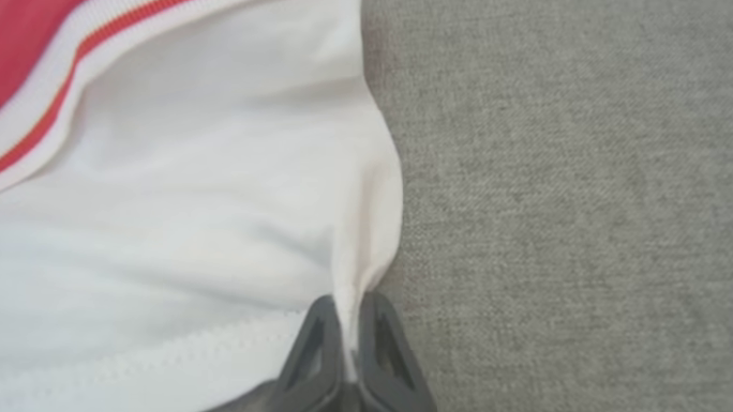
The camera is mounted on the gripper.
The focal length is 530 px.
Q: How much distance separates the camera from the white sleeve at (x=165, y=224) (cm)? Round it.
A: Approx. 12 cm
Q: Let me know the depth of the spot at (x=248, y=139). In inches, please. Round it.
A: Approx. 5 in
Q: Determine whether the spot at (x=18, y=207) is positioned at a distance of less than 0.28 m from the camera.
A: Yes
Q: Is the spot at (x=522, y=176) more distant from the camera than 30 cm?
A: No
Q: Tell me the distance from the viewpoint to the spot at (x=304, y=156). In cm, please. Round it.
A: Approx. 12 cm
